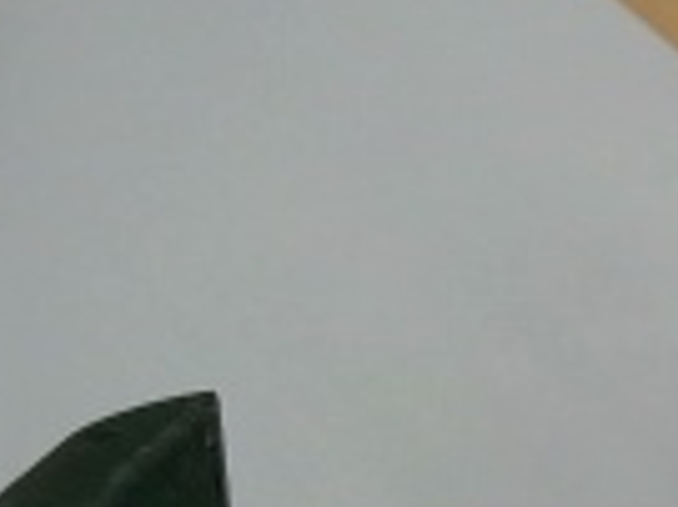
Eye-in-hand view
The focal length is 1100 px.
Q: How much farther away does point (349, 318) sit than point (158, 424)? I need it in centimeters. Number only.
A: 26.6
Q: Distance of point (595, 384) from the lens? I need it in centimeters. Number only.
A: 34.6
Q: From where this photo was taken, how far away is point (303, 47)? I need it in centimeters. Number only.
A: 44.4
